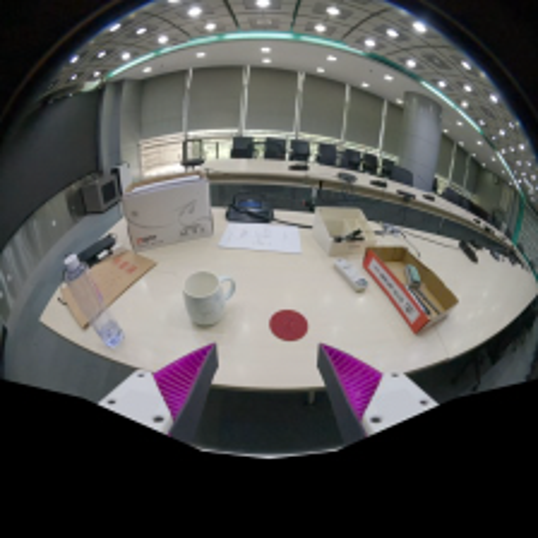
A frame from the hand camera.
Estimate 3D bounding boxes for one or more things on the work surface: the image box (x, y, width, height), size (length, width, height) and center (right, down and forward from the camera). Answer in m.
1. white mug: [183, 271, 52, 56]; [0.114, 0.091, 0.099]; [-0.134, 0.076, 0.445] m

